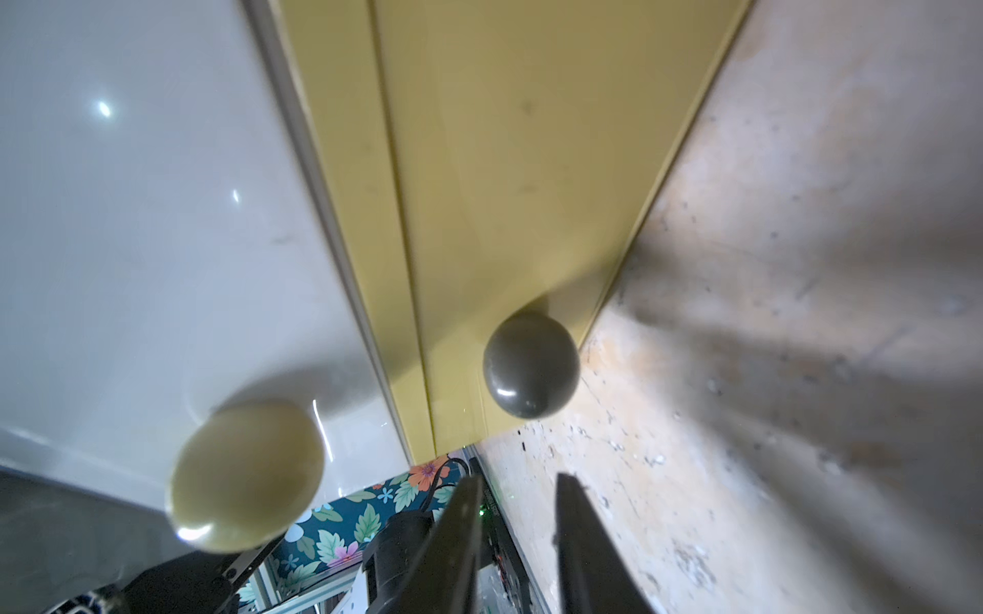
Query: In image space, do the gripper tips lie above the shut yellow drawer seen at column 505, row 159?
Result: No.
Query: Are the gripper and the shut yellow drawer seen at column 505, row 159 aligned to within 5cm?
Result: No.
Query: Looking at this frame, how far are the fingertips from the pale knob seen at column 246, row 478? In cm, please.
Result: 6.2cm away.
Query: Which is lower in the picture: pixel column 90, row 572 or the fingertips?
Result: In the picture, pixel column 90, row 572 appears lower than the fingertips.
